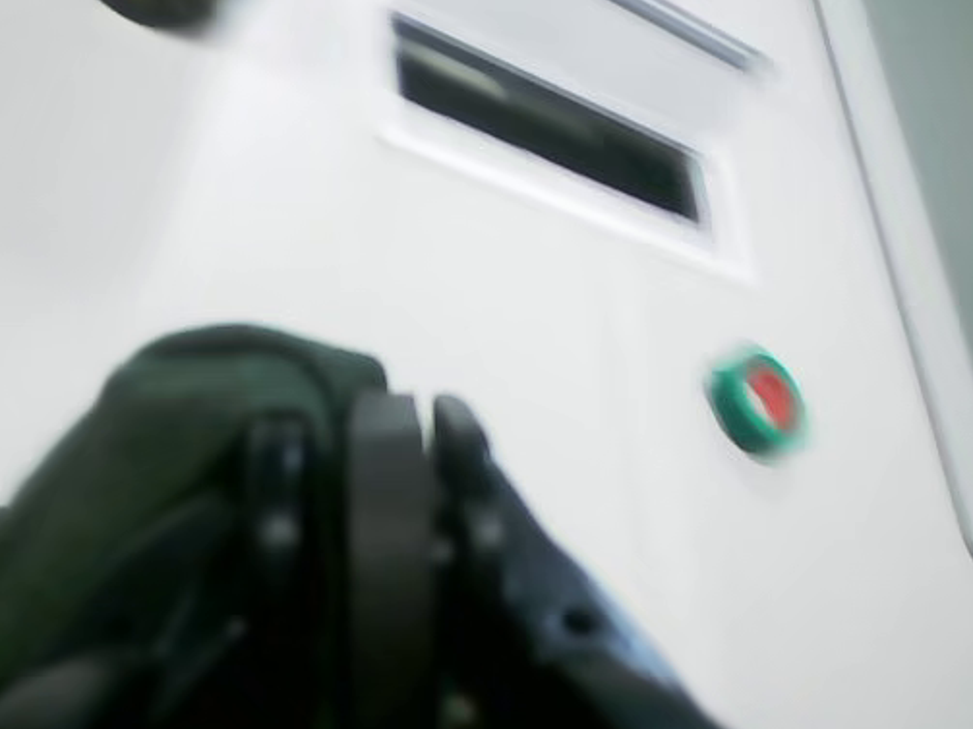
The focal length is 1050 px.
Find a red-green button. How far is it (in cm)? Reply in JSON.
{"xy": [753, 401], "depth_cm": 51.5}
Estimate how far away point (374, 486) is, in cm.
10.4
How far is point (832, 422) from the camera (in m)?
0.566
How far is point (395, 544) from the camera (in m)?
0.101
